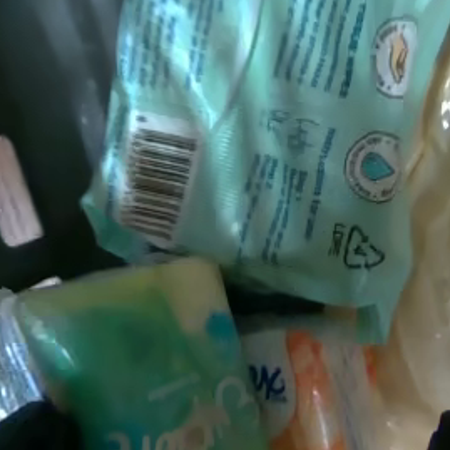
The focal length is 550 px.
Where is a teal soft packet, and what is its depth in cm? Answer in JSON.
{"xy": [159, 393], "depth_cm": 9.7}
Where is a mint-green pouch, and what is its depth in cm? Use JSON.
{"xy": [276, 109], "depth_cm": 10.8}
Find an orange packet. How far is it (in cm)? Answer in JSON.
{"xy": [317, 427], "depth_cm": 11.8}
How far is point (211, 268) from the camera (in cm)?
11.3
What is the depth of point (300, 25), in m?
0.103
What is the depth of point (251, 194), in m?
0.115
